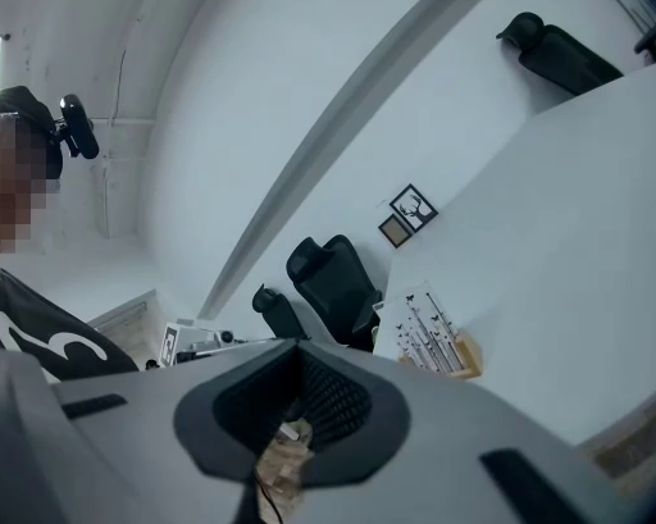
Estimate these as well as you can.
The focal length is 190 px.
Which sits closer to the camera, the surface at (327, 77) or the surface at (224, 80), in this frame?
The surface at (327, 77)
How long would a straight line from the surface at (327, 77) to the surface at (351, 282) be?
Approx. 40.4 inches
Can you tell how far the surface at (238, 278) is from the camera?
Approx. 63.4 inches
Tell me which of the surface at (424, 299) and the surface at (351, 282) sits nearer to the lens.
The surface at (424, 299)
The surface at (390, 322) vs the surface at (345, 326), which is nearer the lens?
The surface at (390, 322)
Based on this photo, what's the distance between the surface at (224, 80) and the surface at (345, 326)?
Approx. 67.6 inches
